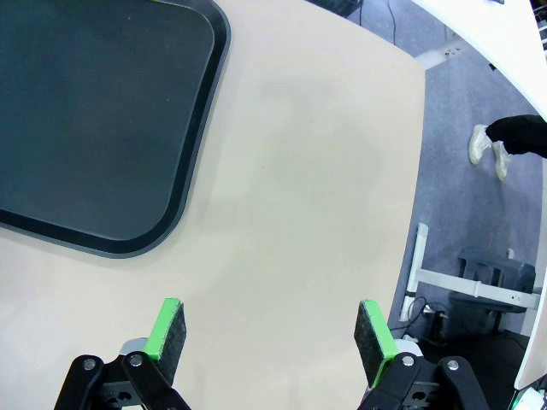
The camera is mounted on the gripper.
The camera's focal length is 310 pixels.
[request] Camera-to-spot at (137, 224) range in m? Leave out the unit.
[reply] 0.251
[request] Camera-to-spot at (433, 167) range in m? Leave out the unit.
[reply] 1.382
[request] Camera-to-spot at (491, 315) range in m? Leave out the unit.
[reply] 1.589
